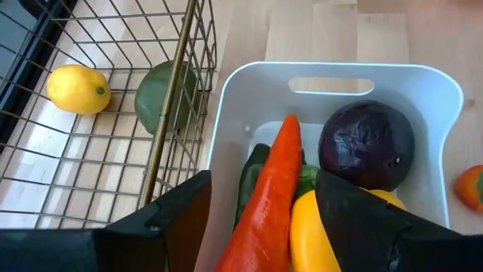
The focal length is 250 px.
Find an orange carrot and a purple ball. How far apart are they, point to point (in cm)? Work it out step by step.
Orange carrot: at (272, 197), depth ~ 15.0 cm
Purple ball: at (367, 143), depth ~ 15.1 cm
Difference across the image ~ 6.7 cm
Depth difference = 15.1 - 15.0 = 0.1 cm
Distance = sqrt(difference across the image**2 + depth difference**2) = sqrt(6.7**2 + 0.1**2) = 6.7 cm
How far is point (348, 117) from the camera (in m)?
0.160
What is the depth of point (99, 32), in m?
0.321
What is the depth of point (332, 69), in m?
0.156
